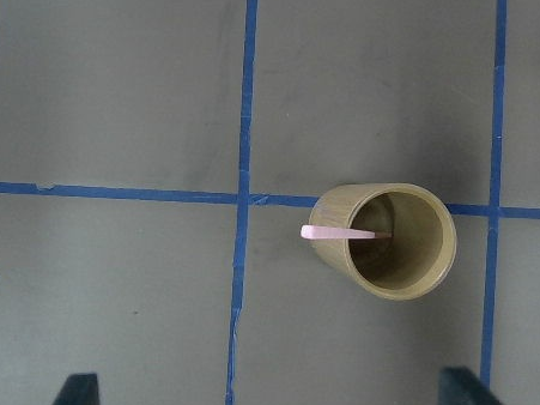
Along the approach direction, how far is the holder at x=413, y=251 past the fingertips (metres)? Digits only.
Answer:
0.292
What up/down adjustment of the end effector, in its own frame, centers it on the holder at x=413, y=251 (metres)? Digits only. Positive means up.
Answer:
-0.032
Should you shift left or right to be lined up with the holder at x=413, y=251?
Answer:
right
